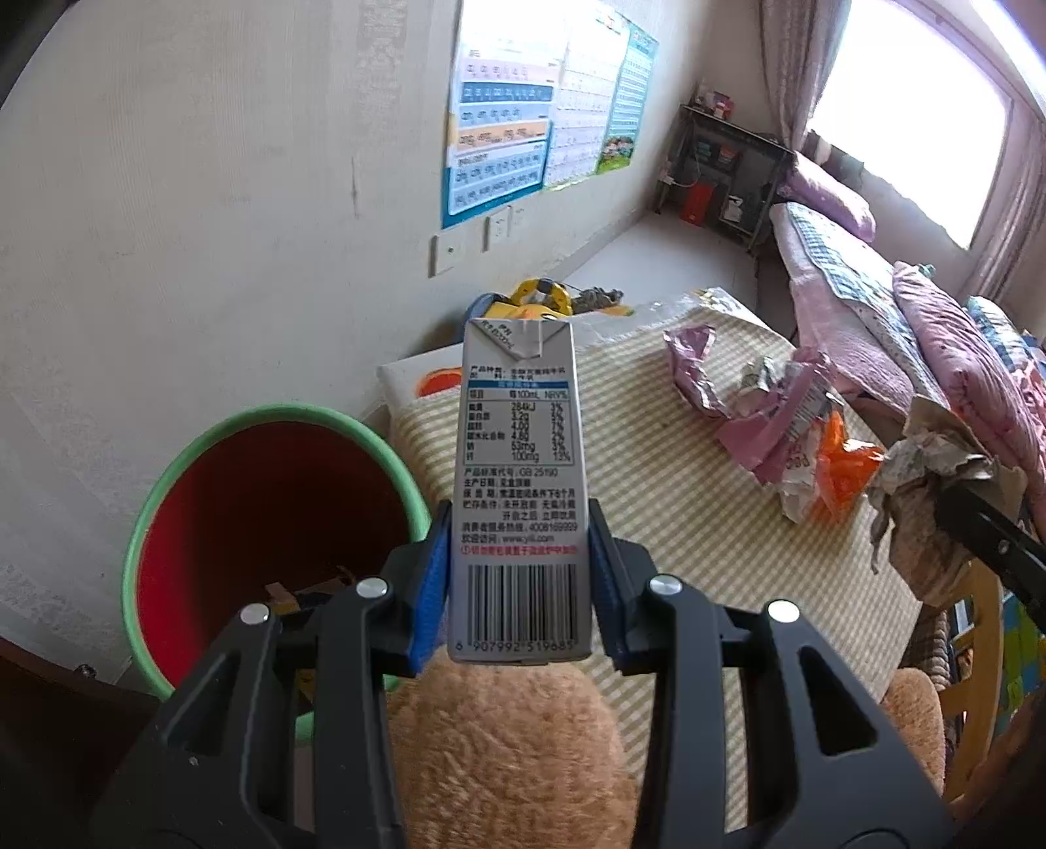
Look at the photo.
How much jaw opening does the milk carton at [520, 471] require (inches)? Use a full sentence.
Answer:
In reality, the milk carton at [520, 471] is 1.4 inches wide.
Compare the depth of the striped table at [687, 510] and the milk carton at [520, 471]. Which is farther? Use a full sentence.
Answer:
Of the striped table at [687, 510] and the milk carton at [520, 471], the one farther from the camera is the striped table.
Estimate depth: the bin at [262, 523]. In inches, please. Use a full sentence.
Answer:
The camera is separated from the bin at [262, 523] by 12.1 inches.
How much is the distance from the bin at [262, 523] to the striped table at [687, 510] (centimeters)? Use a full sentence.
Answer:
The 3D distance between the bin at [262, 523] and the striped table at [687, 510] comes to 37.6 centimeters.
